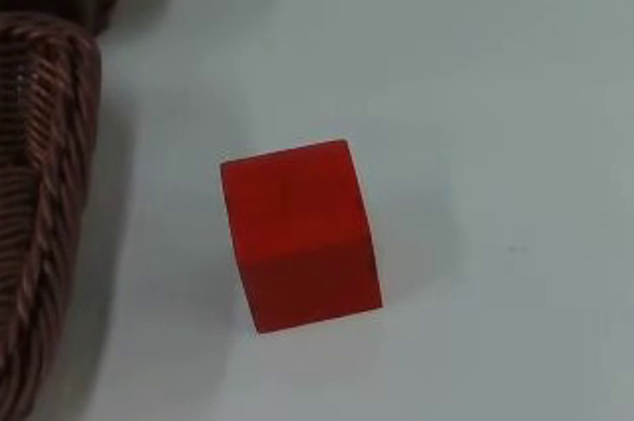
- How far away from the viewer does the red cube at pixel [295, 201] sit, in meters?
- 0.44 m or so.
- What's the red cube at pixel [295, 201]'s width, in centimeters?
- About 5 cm, judging by the image.
